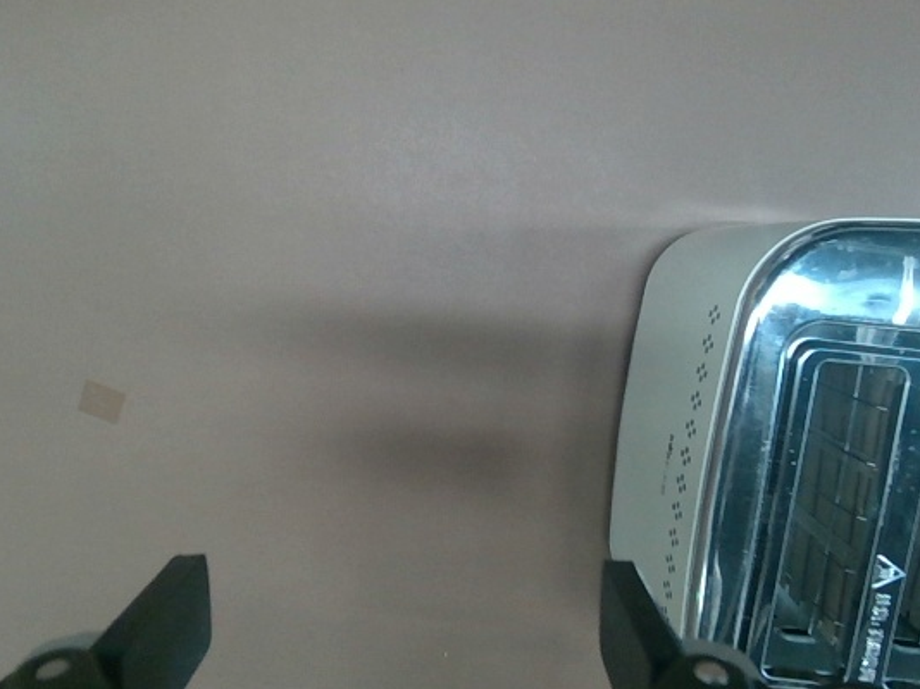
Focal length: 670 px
For this image, determine the depth of the toaster at x=877, y=507. No need to be exact. Tell me briefly. Somewhere near 272 millimeters.
How far apart sideways are the gripper tips and the toaster at x=877, y=507, and in what direction? No need to be exact. Answer in a sentence. My estimate is 186 millimeters to the right.
